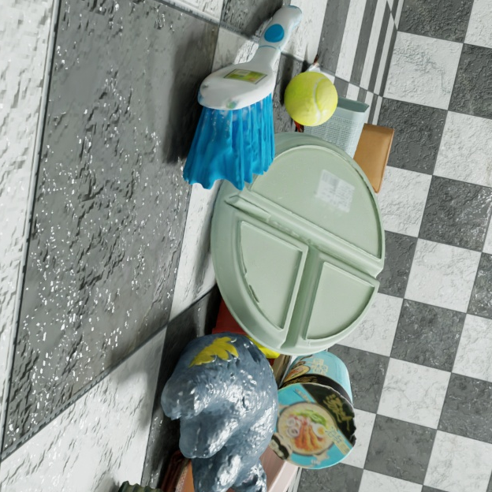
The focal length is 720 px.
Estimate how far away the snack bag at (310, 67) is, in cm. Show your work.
Endpoints: (316, 54), (297, 131)
Actual span ≈ 10.7 cm
Span in pixels = √((316 - 297)² + (131 - 54)²) = 79 px
Distance = focal length × actual span / span in pixels = 720 × 10.7 / 79 = 97.5 cm
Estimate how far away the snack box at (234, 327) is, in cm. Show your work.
Endpoints: (220, 302), (278, 357)
Actual span ≈ 8.8 cm
Span in pixels = √((278 - 220)² + (357 - 302)²) = 80 px
Distance = focal length × actual span / span in pixels = 720 × 8.8 / 80 = 79.2 cm
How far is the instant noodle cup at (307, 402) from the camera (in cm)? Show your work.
Endpoints: (312, 354), (312, 469)
Actual span ≈ 13.8 cm
Span in pixels = 469 - 354 = 115 px
Distance = focal length × actual span / span in pixels = 720 × 13.8 / 115 = 86.4 cm
